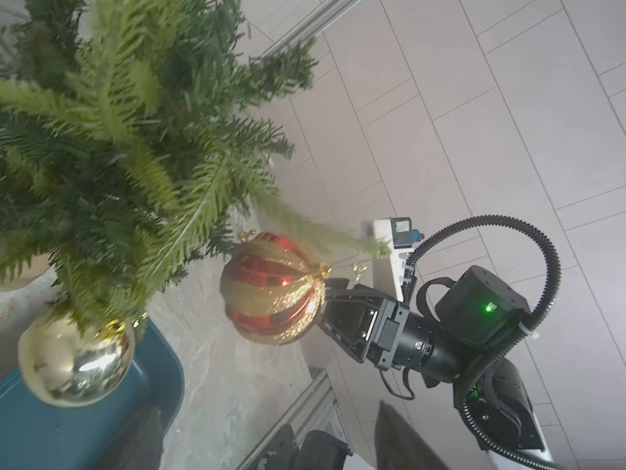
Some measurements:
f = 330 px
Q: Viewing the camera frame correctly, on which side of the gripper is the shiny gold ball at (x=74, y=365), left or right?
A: left
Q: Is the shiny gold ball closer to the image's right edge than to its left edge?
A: no
